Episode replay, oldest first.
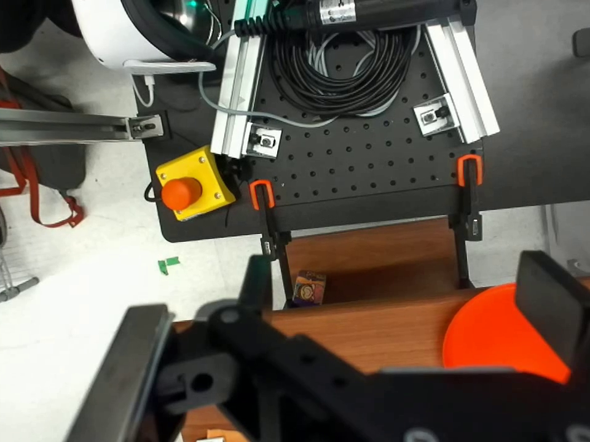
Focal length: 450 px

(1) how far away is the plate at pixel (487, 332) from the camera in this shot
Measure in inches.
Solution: 22.2 in
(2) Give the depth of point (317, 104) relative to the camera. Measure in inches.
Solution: 22.0 in
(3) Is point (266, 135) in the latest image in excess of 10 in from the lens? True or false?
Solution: true
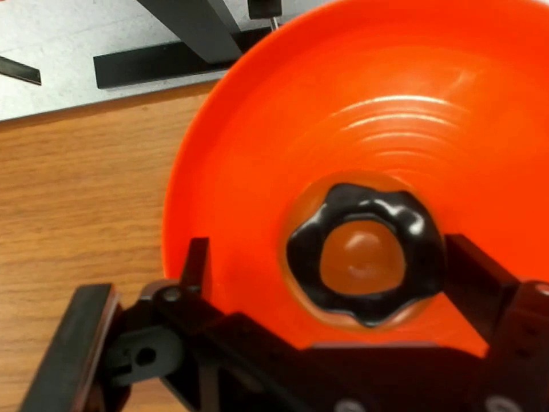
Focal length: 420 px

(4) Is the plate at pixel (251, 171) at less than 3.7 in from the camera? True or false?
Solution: false
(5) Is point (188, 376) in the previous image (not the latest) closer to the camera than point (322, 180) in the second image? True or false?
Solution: true
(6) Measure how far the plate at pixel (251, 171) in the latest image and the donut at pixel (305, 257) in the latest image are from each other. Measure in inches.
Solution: 1.8 in
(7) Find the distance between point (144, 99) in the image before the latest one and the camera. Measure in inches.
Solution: 24.2 in
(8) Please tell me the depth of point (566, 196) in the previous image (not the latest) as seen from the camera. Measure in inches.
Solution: 21.6 in
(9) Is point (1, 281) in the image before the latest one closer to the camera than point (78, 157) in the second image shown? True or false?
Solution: false
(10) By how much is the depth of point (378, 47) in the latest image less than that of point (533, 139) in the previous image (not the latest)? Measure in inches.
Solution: 14.7 in
